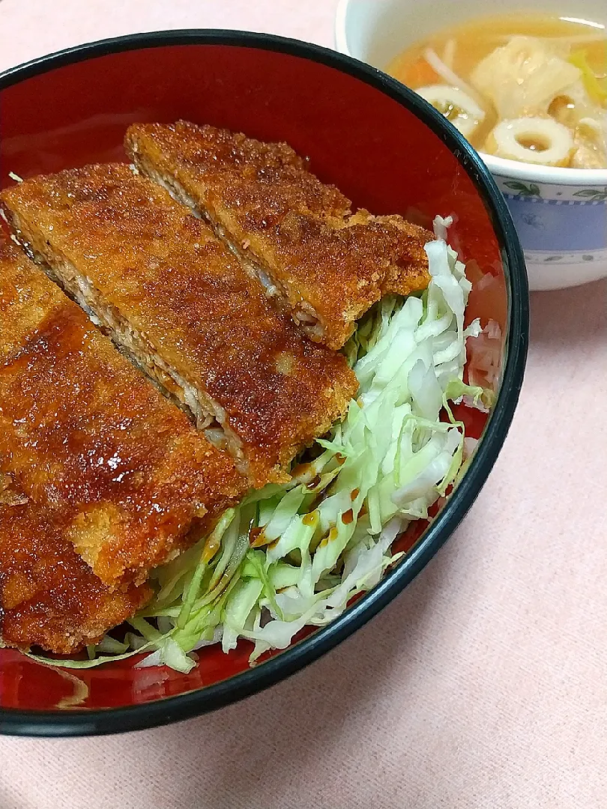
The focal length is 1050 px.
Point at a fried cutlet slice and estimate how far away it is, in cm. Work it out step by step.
Location: (285, 223)
Opposite edges: (135, 123), (407, 294)
Size in the image = √((407 - 135)² + (294 - 123)²) = 321 px
Actual size ≈ 6.8 cm
Distance from the camera = focal length · actual size / size in the image = 1050 · 6.8 / 321 = 22.2 cm
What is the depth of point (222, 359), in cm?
20.7
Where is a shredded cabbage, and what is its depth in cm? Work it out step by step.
Location: (327, 493)
Opposite edges: (181, 670), (469, 285)
Size in the image = √((469 - 181)² + (670 - 285)²) = 481 px
Actual size ≈ 9.5 cm
Distance from the camera = focal length · actual size / size in the image = 1050 · 9.5 / 481 = 20.7 cm
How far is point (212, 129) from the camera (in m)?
0.240
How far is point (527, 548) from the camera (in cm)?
22.7
